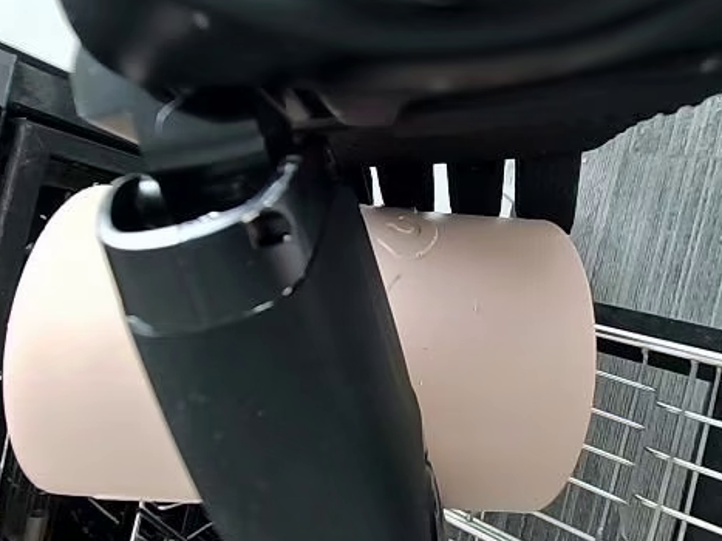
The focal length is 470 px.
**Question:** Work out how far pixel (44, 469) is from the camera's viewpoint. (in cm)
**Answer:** 8.9

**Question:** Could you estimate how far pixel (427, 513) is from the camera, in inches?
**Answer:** 3.0

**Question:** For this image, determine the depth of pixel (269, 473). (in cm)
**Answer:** 6.1

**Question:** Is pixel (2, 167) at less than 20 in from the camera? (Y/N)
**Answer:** Y.

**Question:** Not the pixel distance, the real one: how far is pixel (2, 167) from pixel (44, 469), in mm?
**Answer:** 158

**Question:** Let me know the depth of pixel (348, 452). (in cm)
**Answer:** 6.2

